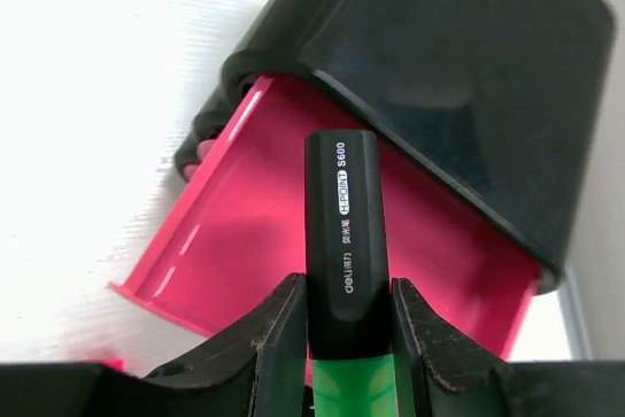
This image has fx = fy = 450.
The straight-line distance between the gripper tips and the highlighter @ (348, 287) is 0.015 metres.
